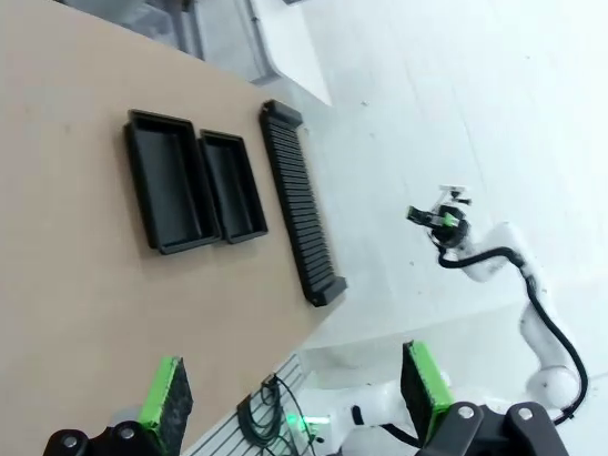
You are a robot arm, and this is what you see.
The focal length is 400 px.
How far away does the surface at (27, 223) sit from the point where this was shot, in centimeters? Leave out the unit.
32.0
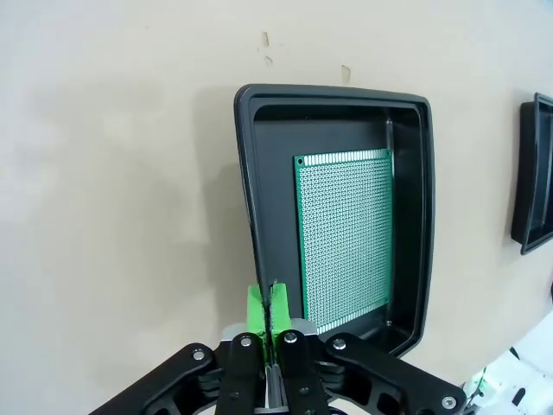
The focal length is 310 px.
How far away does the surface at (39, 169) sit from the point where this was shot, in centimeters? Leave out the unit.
14.3
